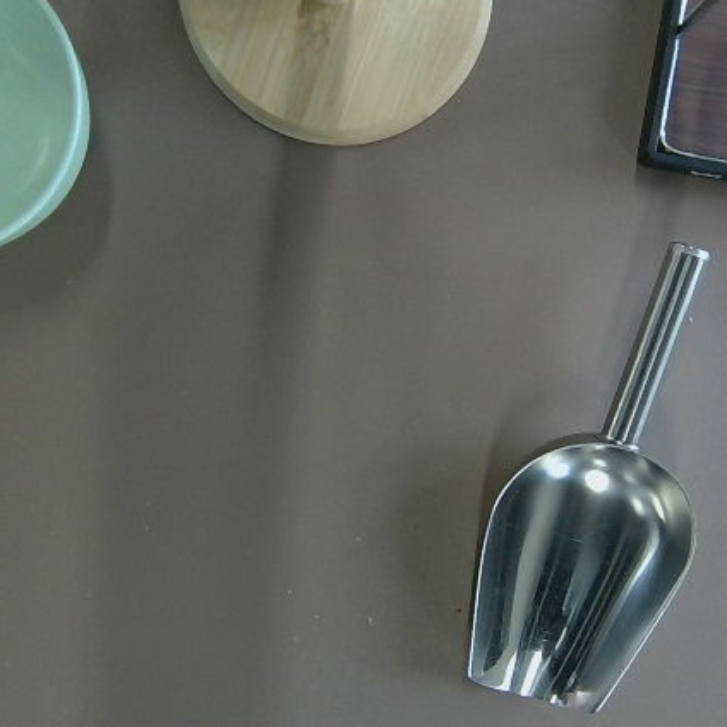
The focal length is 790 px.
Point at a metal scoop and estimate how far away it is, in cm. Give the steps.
Location: (587, 551)
Endpoints: (541, 699), (678, 244)
Span in the image = sqrt((678 - 541)^2 + (699 - 244)^2) = 475 px
Real span ≈ 23.6 cm
Distance from the camera = focal length * real span / span in the image = 790 * 23.6 / 475 = 39.3 cm
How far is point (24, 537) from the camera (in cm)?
39.2
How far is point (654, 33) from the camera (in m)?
0.399
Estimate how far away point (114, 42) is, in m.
0.383
